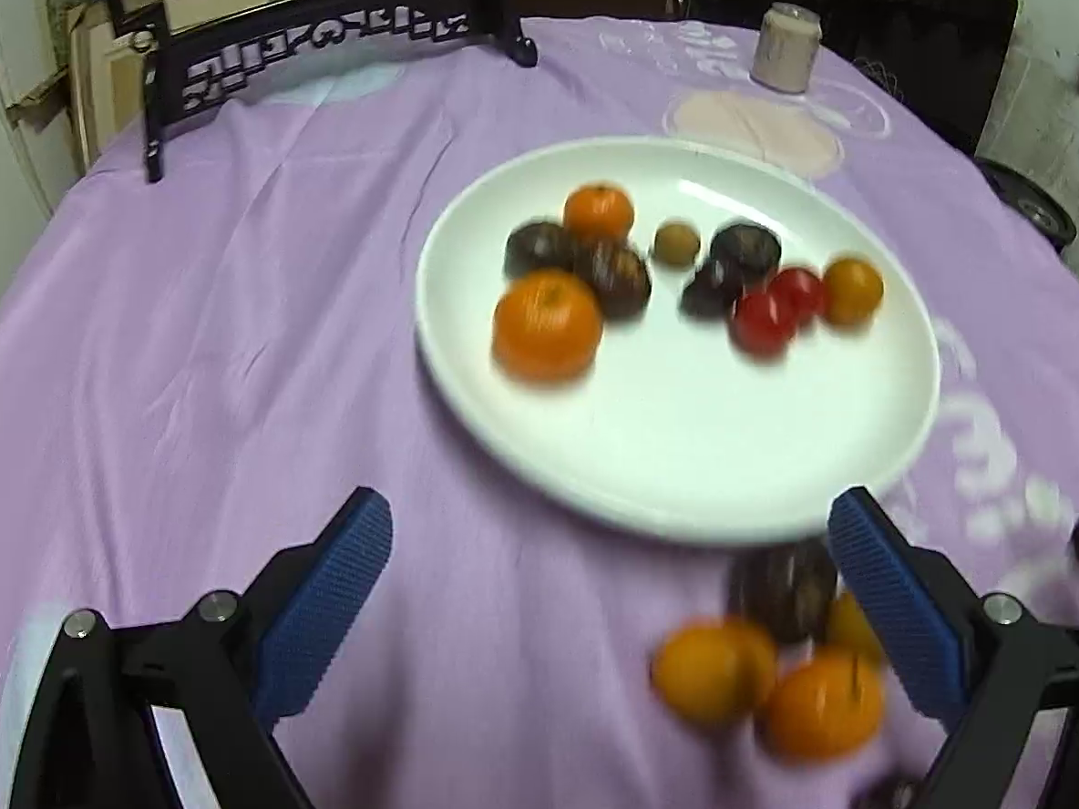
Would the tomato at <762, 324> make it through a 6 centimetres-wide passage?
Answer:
yep
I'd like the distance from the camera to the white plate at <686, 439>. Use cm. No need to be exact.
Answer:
23 centimetres
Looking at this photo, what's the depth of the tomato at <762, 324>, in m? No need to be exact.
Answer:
0.25 metres
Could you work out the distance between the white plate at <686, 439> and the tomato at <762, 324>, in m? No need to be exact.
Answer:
0.06 metres
